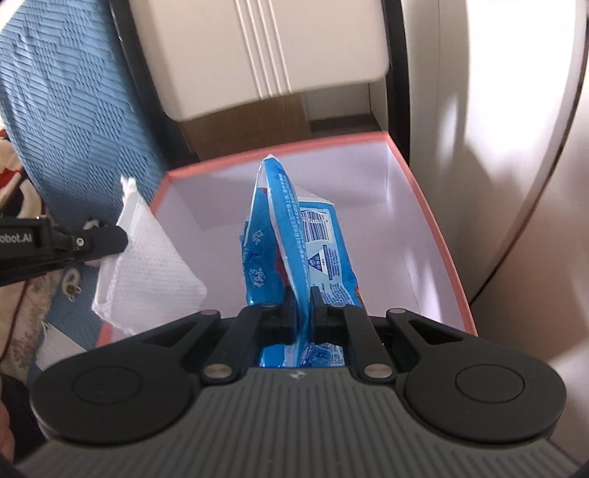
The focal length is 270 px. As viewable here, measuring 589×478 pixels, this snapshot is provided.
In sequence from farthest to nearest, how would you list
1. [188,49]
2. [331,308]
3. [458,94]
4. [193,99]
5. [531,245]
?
[458,94]
[193,99]
[188,49]
[531,245]
[331,308]

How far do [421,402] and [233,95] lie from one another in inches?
13.67

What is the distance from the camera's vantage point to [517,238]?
26.1 cm

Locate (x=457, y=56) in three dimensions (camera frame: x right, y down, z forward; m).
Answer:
(0.254, -0.271, 0.323)

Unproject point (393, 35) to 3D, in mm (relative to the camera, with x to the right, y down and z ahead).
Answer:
(113, -226, 253)

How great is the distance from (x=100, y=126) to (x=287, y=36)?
297mm

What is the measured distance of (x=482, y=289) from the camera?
14.38 inches

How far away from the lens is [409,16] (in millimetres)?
435

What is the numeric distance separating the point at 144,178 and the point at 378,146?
0.347 metres

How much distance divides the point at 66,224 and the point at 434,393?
0.669 metres

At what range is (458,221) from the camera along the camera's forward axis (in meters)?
0.441

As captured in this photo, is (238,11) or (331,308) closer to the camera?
(331,308)

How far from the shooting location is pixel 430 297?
244mm

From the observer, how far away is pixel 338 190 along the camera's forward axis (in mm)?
378

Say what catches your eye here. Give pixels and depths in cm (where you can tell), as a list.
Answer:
- white cloth (144, 265)
- beige panel (265, 48): 27.0 cm
- blue packet (294, 235): 11.8 cm
- blanket (74, 103)
- box (434, 228): 20.9 cm

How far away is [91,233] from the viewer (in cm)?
11.5

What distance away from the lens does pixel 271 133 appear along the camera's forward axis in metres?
0.843

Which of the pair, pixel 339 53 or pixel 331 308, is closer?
pixel 331 308
